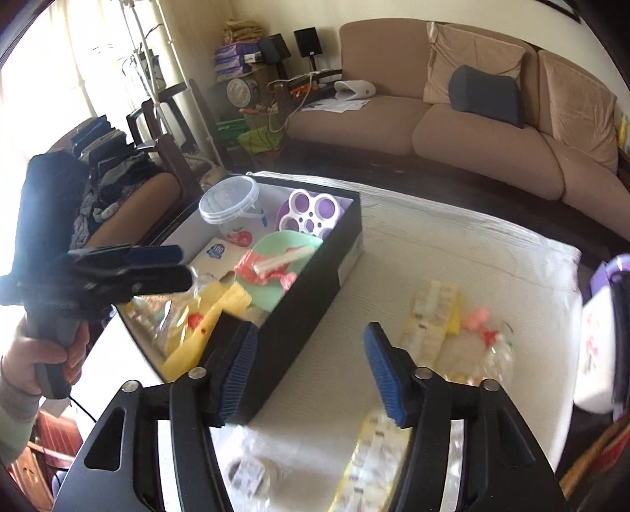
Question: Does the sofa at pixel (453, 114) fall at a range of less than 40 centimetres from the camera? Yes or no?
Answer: No.

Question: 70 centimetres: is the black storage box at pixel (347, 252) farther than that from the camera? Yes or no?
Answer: No.

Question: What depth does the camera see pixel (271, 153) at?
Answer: Pixel (271, 153) sits about 130.9 centimetres away.

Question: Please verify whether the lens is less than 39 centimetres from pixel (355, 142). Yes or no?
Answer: No.

